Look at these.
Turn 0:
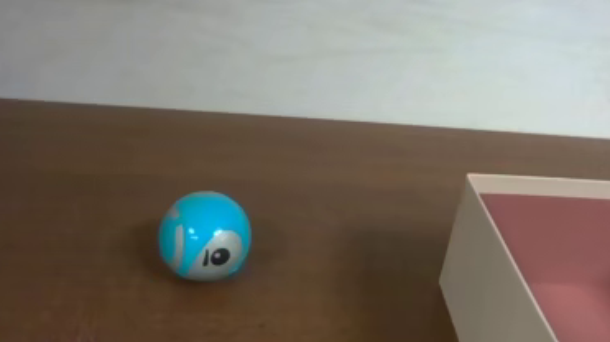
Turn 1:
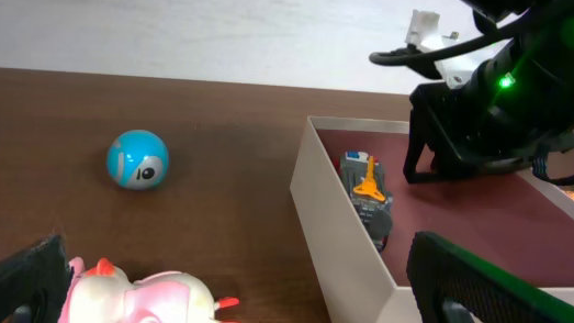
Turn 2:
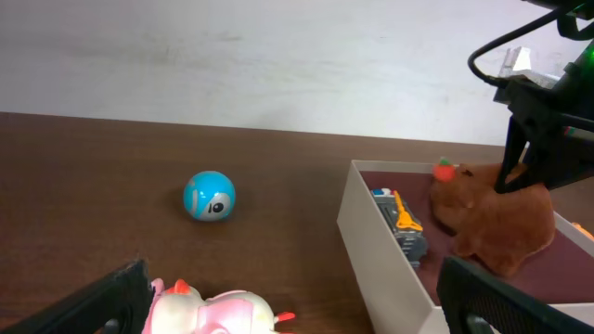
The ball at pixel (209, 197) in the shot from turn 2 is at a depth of 33.0 centimetres.
